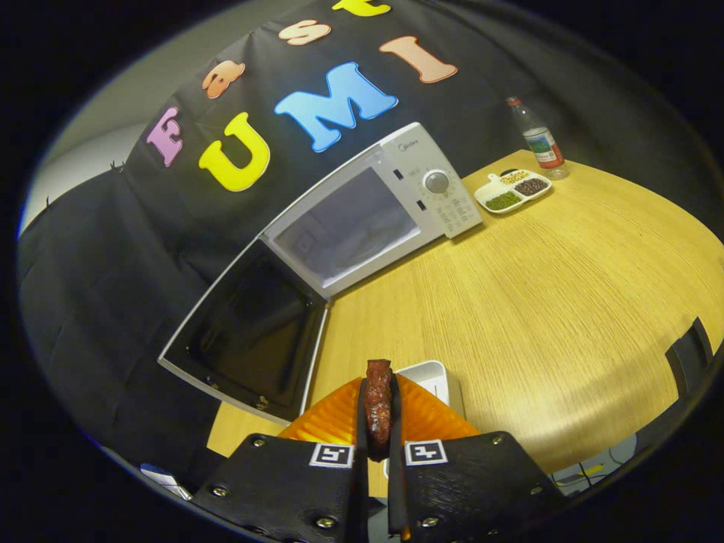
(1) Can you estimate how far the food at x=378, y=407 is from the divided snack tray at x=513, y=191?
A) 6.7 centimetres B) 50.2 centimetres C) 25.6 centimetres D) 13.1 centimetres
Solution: B)
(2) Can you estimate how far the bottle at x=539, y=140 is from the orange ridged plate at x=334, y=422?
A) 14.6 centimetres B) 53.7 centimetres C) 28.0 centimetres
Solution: B)
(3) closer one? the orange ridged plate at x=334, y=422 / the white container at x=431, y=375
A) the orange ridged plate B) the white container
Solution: A)
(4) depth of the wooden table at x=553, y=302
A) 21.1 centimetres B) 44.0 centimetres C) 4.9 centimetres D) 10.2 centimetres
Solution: A)
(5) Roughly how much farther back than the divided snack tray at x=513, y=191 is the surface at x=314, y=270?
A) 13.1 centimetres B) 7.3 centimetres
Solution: A)
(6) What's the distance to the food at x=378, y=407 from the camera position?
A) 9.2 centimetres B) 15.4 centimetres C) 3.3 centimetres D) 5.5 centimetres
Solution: A)
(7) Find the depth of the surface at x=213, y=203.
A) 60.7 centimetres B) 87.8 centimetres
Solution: B)
